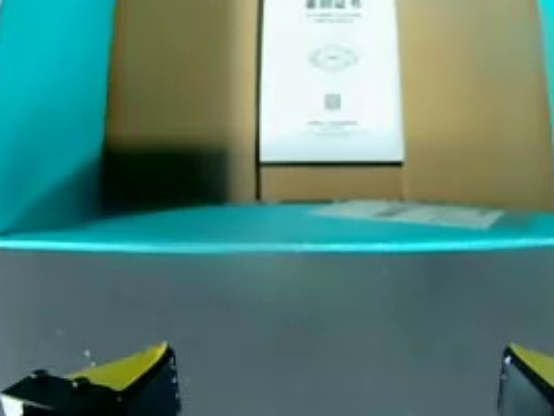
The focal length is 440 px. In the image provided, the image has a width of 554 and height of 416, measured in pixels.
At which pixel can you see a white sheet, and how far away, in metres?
[331,72], 0.343 metres

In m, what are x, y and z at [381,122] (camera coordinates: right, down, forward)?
(0.082, -0.068, 0.339)

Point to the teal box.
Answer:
(322,230)

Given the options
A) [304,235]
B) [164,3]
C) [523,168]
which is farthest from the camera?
[164,3]

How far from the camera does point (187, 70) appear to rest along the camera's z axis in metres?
0.358

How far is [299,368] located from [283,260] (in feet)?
0.309

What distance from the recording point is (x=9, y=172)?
240mm

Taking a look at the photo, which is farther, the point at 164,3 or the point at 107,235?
the point at 164,3

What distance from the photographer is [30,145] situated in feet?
0.857

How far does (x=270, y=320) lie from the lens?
35.8cm

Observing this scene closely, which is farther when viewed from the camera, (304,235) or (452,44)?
(452,44)

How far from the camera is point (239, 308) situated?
0.361m

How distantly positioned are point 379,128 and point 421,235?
0.153m

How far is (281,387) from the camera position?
0.358m

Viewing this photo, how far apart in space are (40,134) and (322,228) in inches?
8.02

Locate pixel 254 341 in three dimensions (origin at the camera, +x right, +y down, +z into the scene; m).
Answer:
(-0.021, 0.112, 0.360)

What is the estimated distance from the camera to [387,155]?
1.111 feet

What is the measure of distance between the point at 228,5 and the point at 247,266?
0.222 metres

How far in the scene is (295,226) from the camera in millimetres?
238
